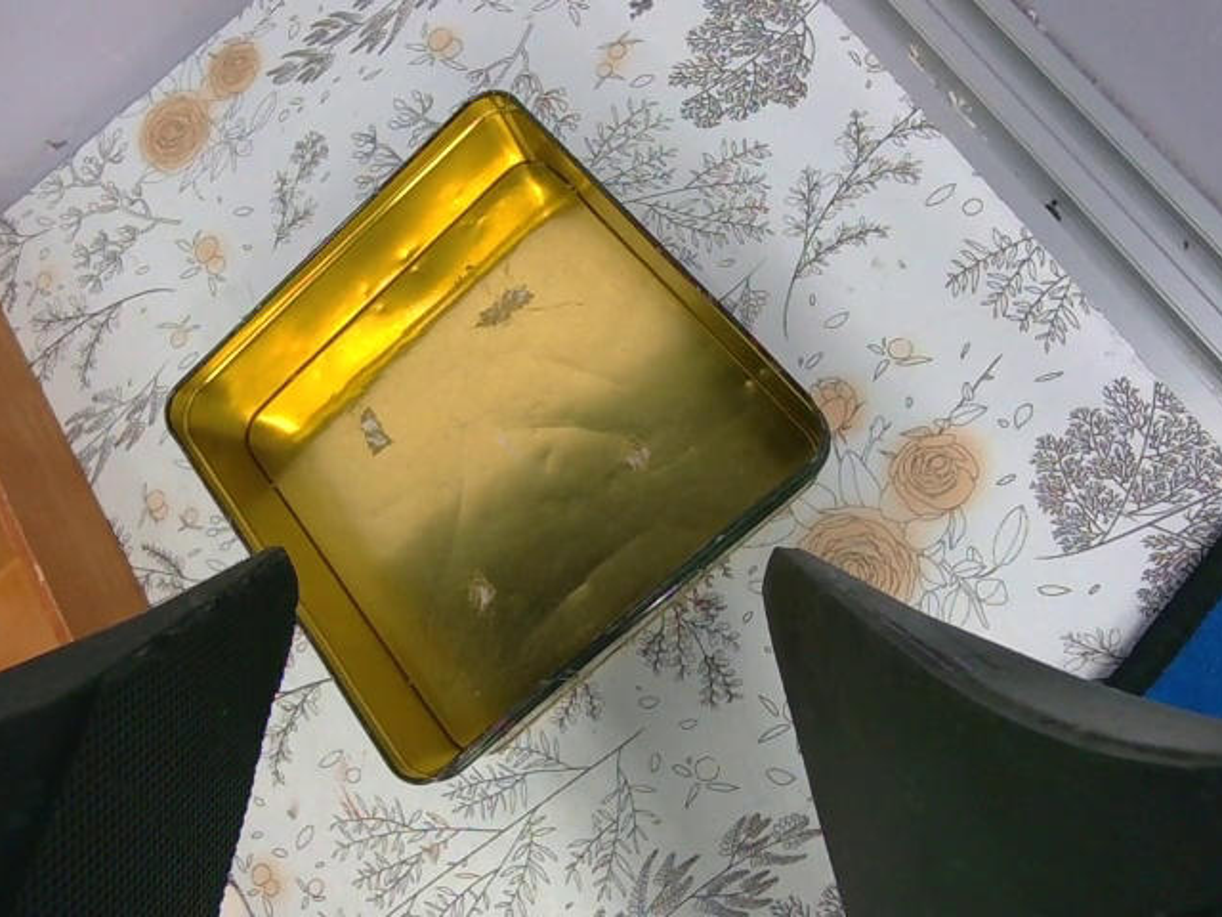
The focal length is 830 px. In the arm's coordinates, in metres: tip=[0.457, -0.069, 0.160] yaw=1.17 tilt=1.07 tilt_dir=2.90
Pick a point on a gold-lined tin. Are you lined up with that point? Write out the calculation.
Gold-lined tin: pixel (485, 419)
Where the gripper would land, going straight down: (656, 591)
Offset right in the image ≈ -0.064 m
Offset up in the image ≈ 0.066 m
Image right, in the arm's axes = (cos(yaw), sin(yaw)) = (cos(1.17), sin(1.17)) = (0.390, 0.921)
Image up, in the arm's axes = (-sin(yaw), cos(yaw)) = (-0.921, 0.390)
Move = offset right × image right + offset up × image up = -0.064 × (0.390, 0.921) + 0.066 × (-0.921, 0.390) = (-0.086, -0.033) m
Goal = tip + move = (0.457, -0.069) + (-0.086, -0.033) = (0.371, -0.102) m
Distance to move = √((-0.086)² + (-0.033)²) = 0.092 m
Lined up (within 0.02 m)? 0.092 ≥ 0.02, so no
